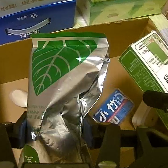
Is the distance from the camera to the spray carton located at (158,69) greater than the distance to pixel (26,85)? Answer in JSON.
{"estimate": false}
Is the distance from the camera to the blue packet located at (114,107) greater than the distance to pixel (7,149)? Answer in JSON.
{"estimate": true}
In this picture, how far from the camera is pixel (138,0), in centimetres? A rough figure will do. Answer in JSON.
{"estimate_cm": 40}
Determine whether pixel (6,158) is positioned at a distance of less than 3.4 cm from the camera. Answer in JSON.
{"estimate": false}
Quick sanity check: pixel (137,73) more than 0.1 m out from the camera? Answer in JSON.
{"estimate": true}
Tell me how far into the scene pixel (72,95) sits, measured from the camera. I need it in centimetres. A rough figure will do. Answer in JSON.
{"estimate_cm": 13}
